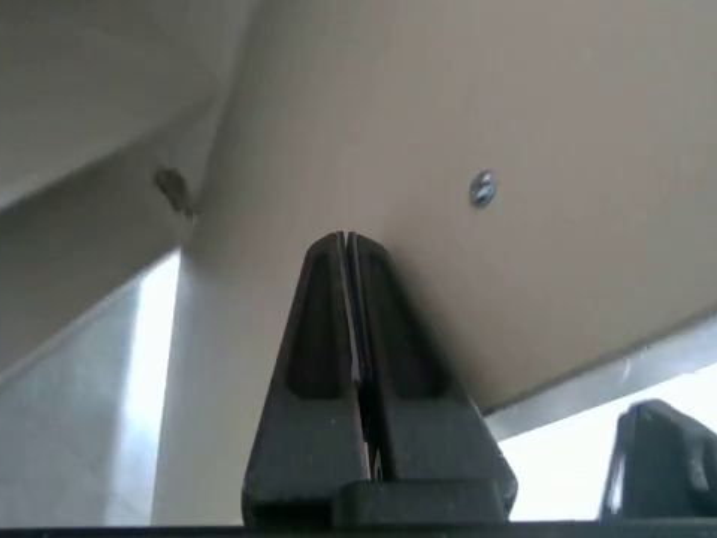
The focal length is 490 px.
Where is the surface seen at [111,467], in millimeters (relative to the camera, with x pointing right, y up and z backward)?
(-327, -262, -606)

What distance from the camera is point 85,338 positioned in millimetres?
638

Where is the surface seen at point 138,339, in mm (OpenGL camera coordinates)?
(-324, -104, -681)

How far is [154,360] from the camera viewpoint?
2.249 feet

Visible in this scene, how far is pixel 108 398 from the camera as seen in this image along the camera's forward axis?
63.1 cm

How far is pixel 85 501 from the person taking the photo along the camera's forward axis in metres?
0.576

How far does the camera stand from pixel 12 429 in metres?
0.549

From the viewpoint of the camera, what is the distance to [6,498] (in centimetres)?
52.8

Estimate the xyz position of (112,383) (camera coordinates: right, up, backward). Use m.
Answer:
(-0.342, -0.159, -0.640)

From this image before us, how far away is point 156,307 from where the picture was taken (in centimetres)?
71.1

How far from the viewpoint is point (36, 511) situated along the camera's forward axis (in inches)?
21.34

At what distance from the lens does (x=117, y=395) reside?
2.097 ft
